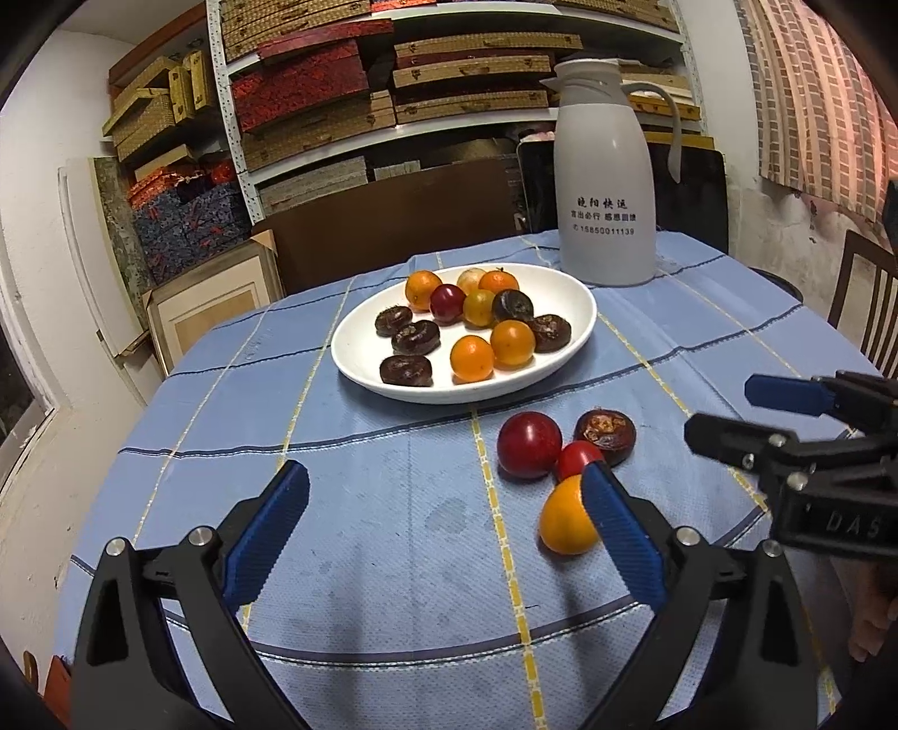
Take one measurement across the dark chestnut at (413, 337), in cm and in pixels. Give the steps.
Real size ≈ 4.4 cm
Edges: (392, 337), (439, 337)
Size in pixels = 439 - 392 = 47 px
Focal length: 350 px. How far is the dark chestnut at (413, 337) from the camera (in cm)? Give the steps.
Depth = focal length · real size / size in pixels = 350 · 4.4 / 47 = 32.8 cm
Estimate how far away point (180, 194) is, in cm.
95.9
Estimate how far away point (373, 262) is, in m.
1.110
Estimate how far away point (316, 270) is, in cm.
108.9
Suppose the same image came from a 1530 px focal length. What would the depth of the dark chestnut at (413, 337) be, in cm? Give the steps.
Depth = focal length · real size / size in pixels = 1530 · 4.4 / 47 = 143.2 cm
